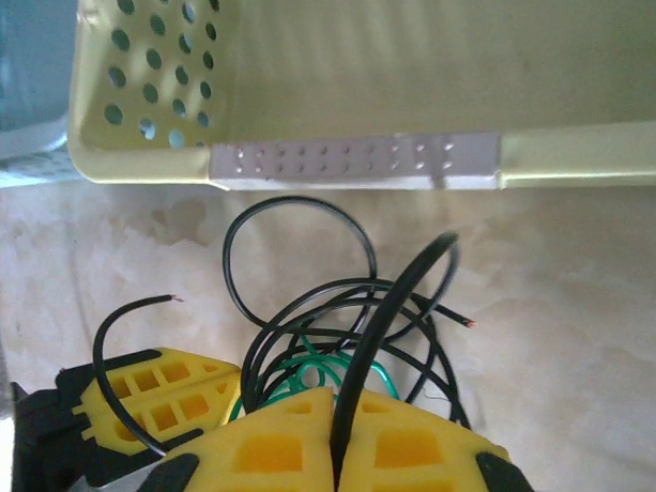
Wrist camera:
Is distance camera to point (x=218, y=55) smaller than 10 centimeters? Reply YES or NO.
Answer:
NO.
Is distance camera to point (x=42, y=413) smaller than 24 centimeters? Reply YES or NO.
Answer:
YES.
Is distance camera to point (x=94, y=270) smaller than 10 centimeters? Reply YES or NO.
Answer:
NO.
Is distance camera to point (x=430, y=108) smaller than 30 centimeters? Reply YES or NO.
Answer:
YES.
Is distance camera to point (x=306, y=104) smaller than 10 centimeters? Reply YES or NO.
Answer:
NO.
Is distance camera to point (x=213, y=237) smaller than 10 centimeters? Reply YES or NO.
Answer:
NO.
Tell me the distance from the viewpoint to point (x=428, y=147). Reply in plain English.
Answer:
The picture puts point (x=428, y=147) at a depth of 9.8 centimeters.
